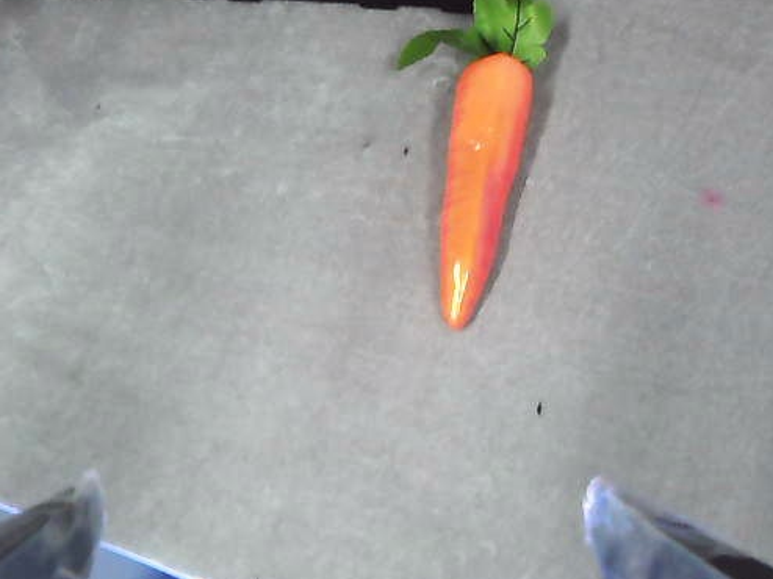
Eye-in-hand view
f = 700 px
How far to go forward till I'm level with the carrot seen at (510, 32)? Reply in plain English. Roughly 11 in.
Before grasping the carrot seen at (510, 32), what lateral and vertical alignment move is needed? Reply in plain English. 3 in to the right and 4 in up, then it's aligned.
